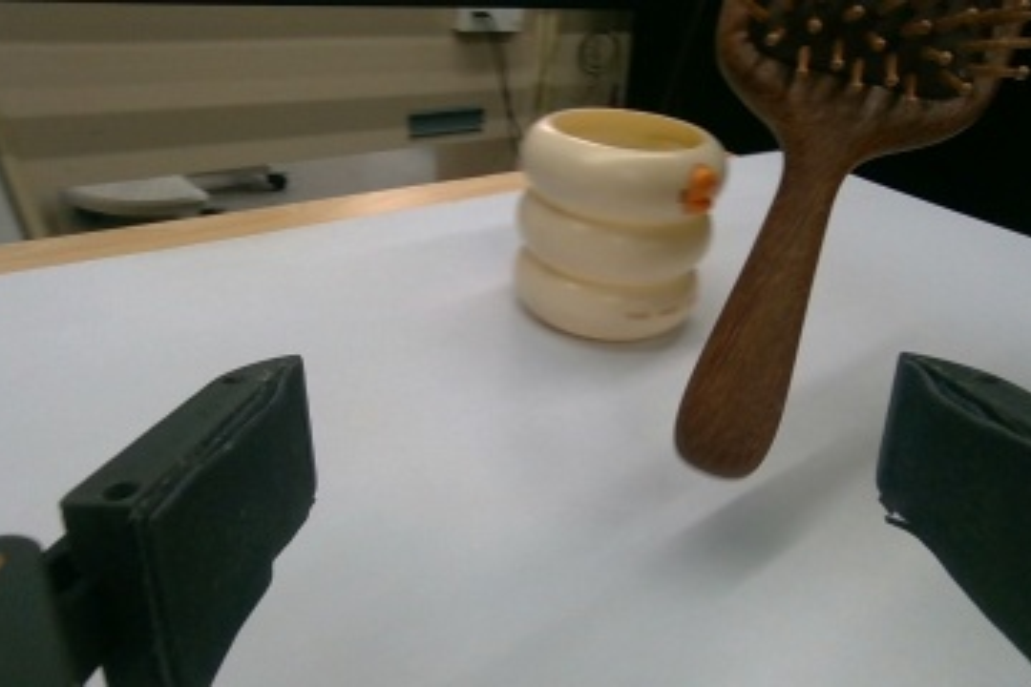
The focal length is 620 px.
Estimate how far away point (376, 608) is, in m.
0.188
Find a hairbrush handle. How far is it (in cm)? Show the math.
Location: (731, 407)
Edge pixels: (710, 470), (815, 155)
Apparent size = sqrt((815 - 710)^2 + (470 - 155)^2) = 332 px
Physical size: about 10.2 cm
Distance from the camera = focal length * physical size / apparent size = 620 * 10.2 / 332 = 19.0 cm
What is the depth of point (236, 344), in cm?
29.6
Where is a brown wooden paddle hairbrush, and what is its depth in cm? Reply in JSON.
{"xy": [866, 78], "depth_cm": 18.1}
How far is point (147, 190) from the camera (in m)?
1.630
